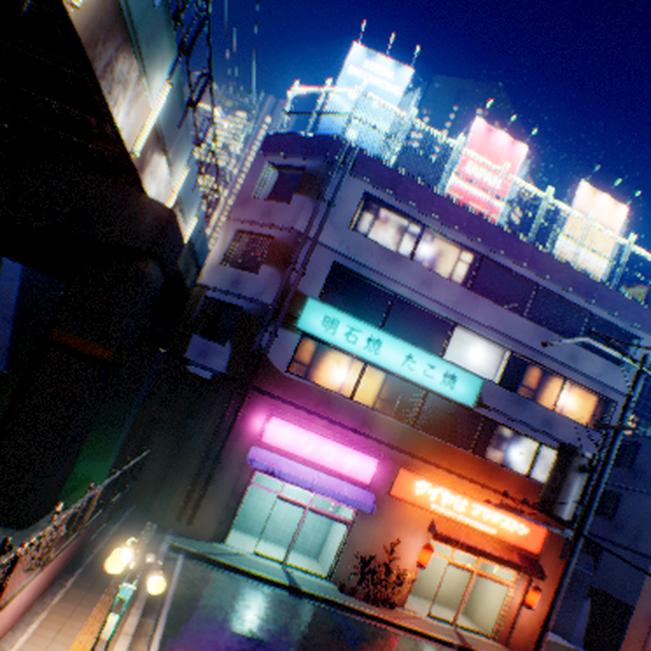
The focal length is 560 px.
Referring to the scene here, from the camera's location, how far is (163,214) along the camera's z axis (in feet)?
52.5

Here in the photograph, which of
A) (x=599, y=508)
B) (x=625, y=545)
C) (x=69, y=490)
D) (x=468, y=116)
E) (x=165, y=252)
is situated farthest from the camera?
(x=468, y=116)

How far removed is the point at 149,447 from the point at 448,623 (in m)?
13.9

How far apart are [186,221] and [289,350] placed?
6404 millimetres

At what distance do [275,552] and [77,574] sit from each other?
10342 millimetres

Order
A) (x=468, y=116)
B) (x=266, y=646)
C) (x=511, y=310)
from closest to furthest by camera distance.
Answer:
1. (x=266, y=646)
2. (x=511, y=310)
3. (x=468, y=116)

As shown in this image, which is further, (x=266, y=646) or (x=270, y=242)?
(x=270, y=242)

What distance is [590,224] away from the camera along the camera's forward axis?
23997mm

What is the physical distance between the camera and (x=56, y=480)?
53.4ft

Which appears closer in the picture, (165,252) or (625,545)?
(165,252)

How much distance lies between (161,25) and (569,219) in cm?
1991

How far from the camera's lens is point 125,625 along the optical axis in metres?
11.4

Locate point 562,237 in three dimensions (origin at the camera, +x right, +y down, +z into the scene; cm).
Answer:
(1097, -400, 2557)

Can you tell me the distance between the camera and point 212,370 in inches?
836

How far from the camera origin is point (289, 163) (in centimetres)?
2322

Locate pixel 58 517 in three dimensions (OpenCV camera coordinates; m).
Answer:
(-4.47, 3.27, 9.54)

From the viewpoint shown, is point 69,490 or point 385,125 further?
point 69,490

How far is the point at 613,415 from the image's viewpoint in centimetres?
2302

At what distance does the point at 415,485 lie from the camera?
2140 cm

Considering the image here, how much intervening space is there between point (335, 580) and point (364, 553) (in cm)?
150

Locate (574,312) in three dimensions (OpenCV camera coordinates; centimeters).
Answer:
(1098, -54, 2396)

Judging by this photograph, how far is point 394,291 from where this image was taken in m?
22.1

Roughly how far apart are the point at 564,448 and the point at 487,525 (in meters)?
11.0
